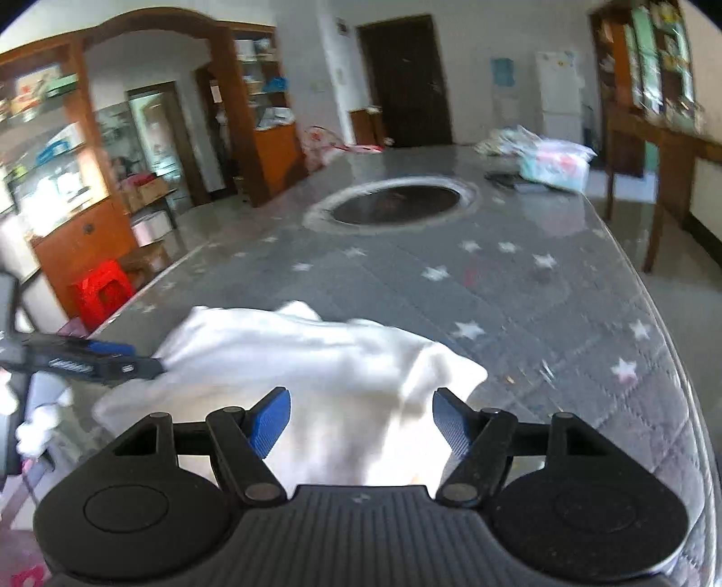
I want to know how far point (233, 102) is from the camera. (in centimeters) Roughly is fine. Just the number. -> 274
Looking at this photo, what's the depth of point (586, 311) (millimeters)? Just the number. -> 245
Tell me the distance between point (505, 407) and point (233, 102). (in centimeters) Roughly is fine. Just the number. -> 363
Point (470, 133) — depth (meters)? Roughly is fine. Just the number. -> 3.73
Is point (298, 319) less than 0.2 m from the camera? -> No
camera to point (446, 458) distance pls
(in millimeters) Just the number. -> 167
